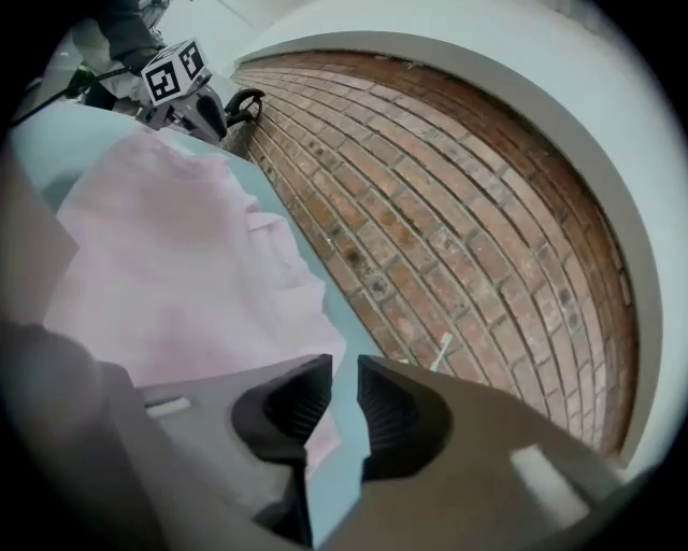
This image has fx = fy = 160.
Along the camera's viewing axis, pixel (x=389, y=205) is 36 centimetres out.
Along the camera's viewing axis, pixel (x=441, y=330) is 32 centimetres out.
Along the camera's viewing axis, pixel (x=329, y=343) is 24 centimetres out.
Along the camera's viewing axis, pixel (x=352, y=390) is 23 centimetres out.
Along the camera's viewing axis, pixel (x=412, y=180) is 33 centimetres out.
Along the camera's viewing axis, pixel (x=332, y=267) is 43 centimetres out.
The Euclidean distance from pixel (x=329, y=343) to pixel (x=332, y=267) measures 23 centimetres.
